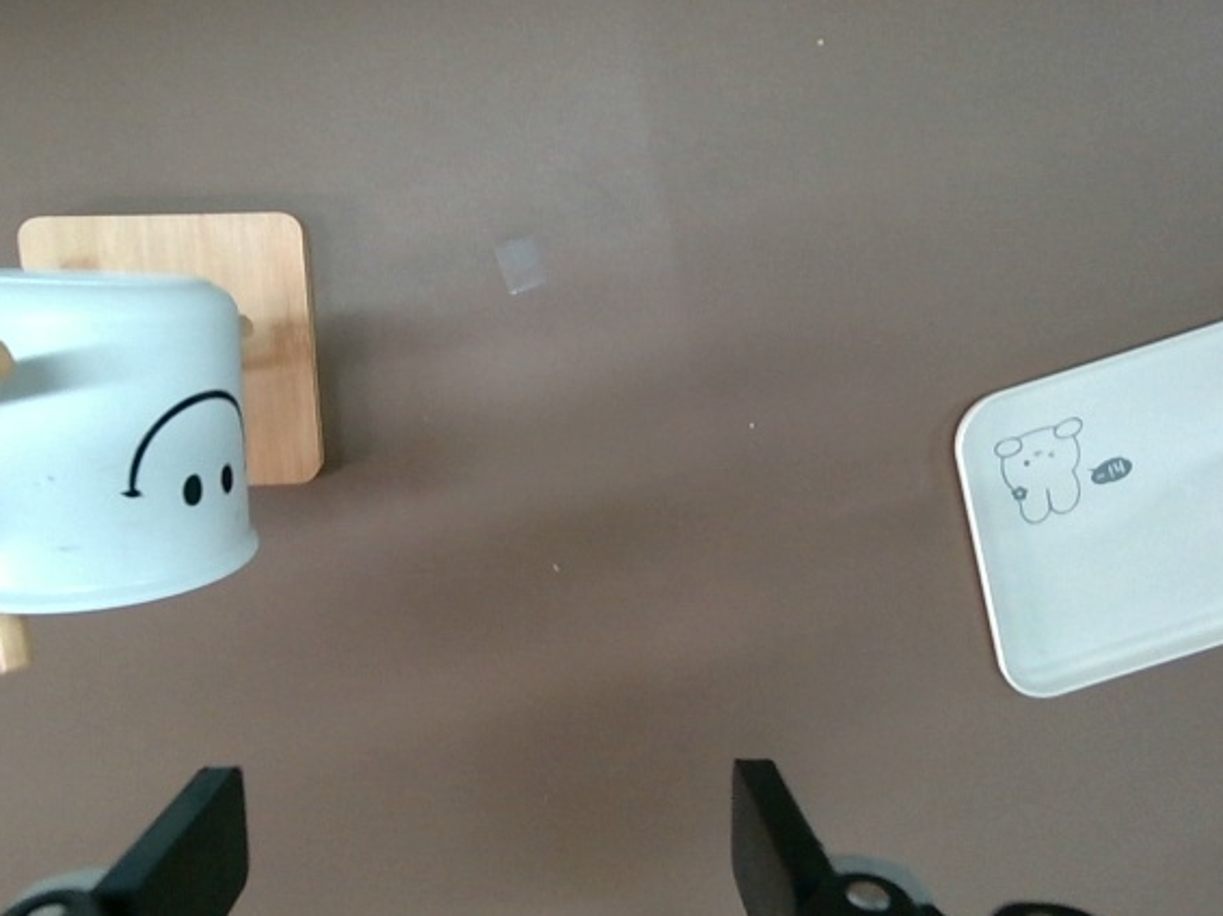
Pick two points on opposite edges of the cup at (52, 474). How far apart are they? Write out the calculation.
Actual size: about 8.3 cm
Edges: (52, 273), (52, 612)
Size in the image = 612 - 273 = 339 px
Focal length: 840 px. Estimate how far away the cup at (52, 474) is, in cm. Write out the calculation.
Distance from the camera = focal length * actual size / size in the image = 840 * 8.3 / 339 = 20.6 cm
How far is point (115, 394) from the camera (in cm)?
20.1
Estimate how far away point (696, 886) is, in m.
0.587
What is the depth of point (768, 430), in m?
0.528
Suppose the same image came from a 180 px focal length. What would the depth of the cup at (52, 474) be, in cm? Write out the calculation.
Distance from the camera = focal length * actual size / size in the image = 180 * 8.3 / 339 = 4.4 cm
